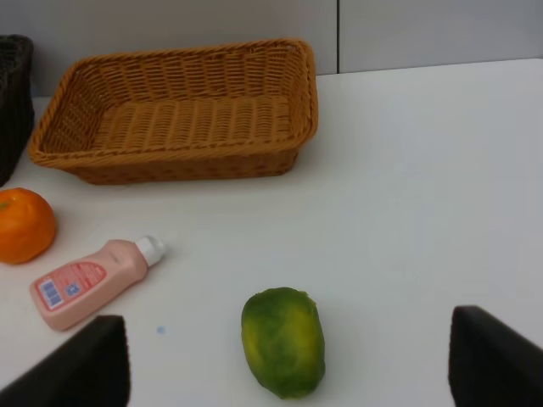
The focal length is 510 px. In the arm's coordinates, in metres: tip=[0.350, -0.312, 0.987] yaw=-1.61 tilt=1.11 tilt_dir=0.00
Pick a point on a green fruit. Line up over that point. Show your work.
Green fruit: pixel (282, 342)
Going straight down, the gripper lands: below the picture
Gap right in the picture ~ -0.012 m
Gap up in the picture ~ 0.108 m
Picture right, in the arm's axes = (cos(yaw), sin(yaw)) = (cos(-1.61), sin(-1.61)) = (-0.039, -0.999)
Picture up, in the arm's axes = (-sin(yaw), cos(yaw)) = (0.999, -0.039)
Move = gap right * picture right + gap up * picture up = -0.012 * (-0.039, -0.999) + 0.108 * (0.999, -0.039) = (0.108, 0.008) m
Goal = tip + move = (0.350, -0.312) + (0.108, 0.008) = (0.458, -0.304) m
Length of the move = sqrt(0.108**2 + 0.008**2) = 0.108 m
Lined up already (within 0.02 m)? 0.108 >= 0.02, so no
